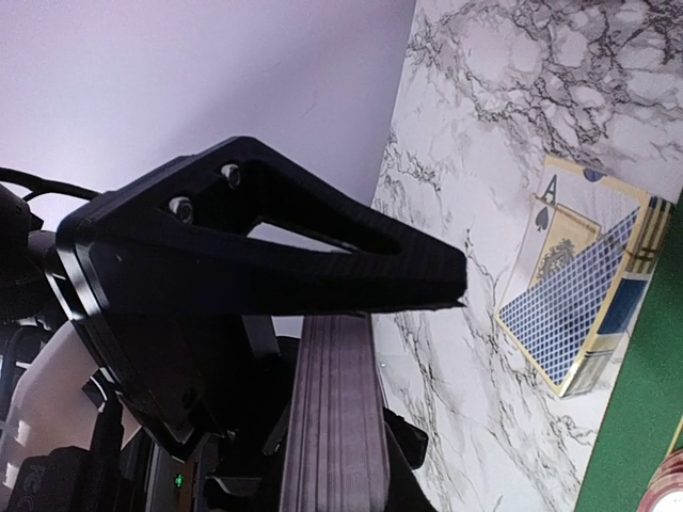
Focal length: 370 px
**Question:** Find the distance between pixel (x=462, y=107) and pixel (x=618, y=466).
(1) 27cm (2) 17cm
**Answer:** 1

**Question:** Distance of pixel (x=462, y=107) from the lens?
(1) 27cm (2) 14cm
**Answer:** 1

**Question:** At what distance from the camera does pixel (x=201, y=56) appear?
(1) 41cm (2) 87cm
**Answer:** 1

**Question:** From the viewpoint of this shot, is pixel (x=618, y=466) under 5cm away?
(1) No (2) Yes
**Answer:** 1

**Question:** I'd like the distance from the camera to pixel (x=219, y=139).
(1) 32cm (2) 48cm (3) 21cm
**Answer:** 2

